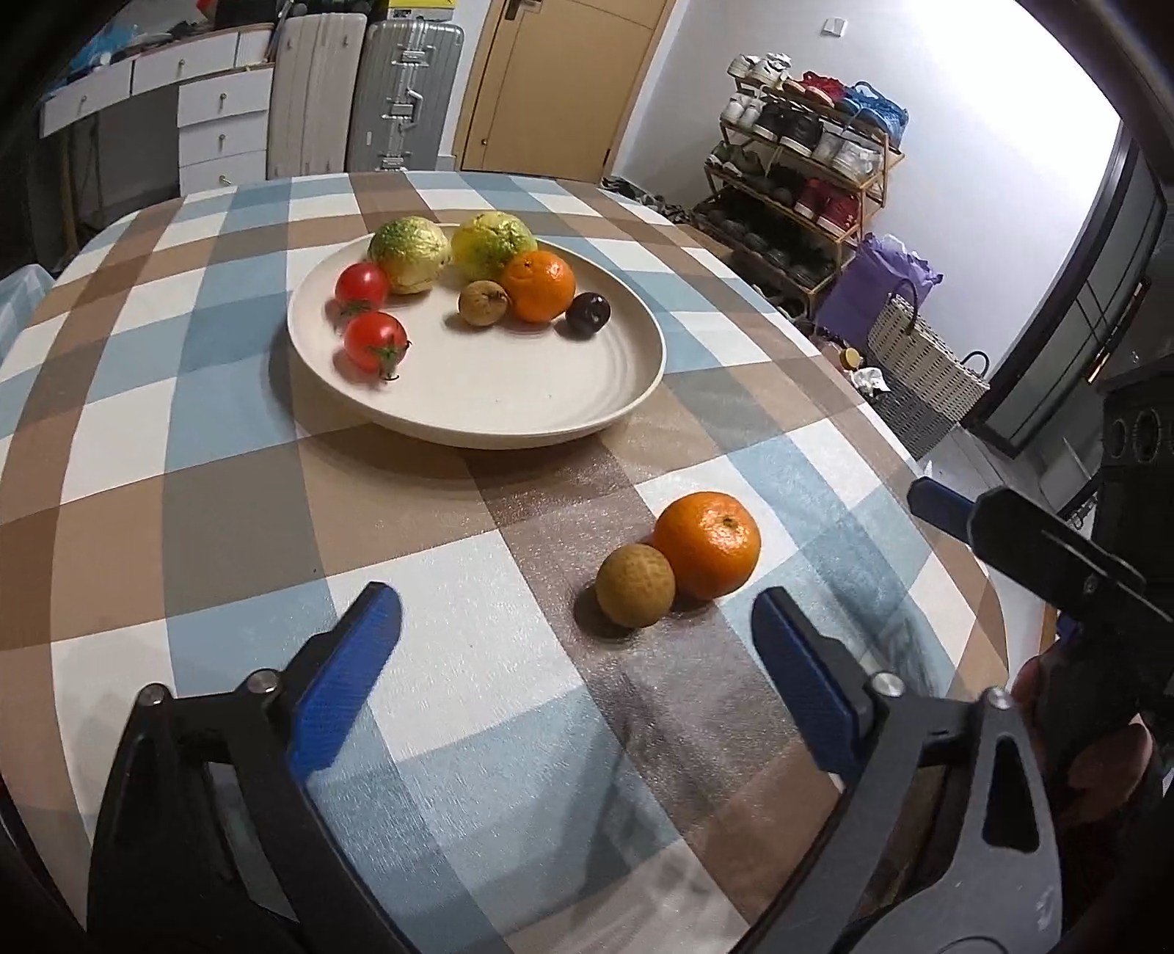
Question: Not the length, the width: how wide is the small tan round fruit? Report lengths in centimetres. Round it. Digits only.
Answer: 3

Question: Looking at this photo, is the cream plate or the small tan round fruit farther from where the picture was taken?
Answer: cream plate

